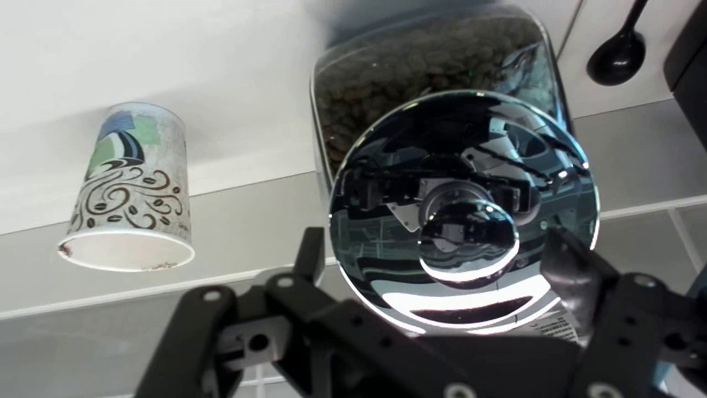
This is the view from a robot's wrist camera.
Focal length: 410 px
Roughly how far is pixel 284,132 from the silver lid seen at 464,187 in the actual scene? Reply in plain English. Around 9.2 inches.
What's the as-the-crow-flies distance from pixel 565,266 to pixel 8,346? Reply in plain English. Around 24.0 inches.
Is the silver lid seen at 464,187 at less than 10 inches from the camera? yes
Is pixel 8,346 more in the foreground than pixel 1,151? no
Which of these is closer to the viewer: pixel 565,266 or pixel 341,291? Reply in plain English. That's pixel 565,266.
